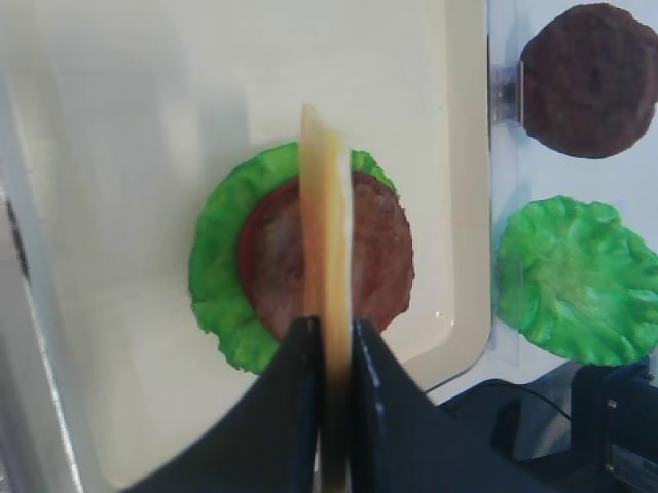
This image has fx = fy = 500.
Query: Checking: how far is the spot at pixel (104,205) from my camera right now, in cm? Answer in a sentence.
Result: From where the picture was taken, the spot at pixel (104,205) is about 21.9 cm away.
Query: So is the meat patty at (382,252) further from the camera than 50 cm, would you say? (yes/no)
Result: No.
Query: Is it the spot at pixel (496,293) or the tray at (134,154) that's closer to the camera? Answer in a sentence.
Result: Of the tray at (134,154) and the spot at pixel (496,293), the one nearer the lens is the tray at (134,154).
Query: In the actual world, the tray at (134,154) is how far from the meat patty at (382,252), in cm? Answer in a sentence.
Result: The vector from the tray at (134,154) to the meat patty at (382,252) has a length of 12.2 cm.
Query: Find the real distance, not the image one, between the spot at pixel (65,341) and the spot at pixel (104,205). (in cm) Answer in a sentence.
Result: The segment joining the spot at pixel (65,341) and the spot at pixel (104,205) has a length of 5.9 cm.
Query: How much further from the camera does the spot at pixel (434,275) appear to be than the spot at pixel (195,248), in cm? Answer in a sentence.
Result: Along the optical axis, the spot at pixel (434,275) is offset behind the spot at pixel (195,248) by 10.7 cm.
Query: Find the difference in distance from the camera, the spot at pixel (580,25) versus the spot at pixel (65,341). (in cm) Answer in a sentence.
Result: The front-to-back separation from the spot at pixel (65,341) back to the spot at pixel (580,25) is 8.5 cm.
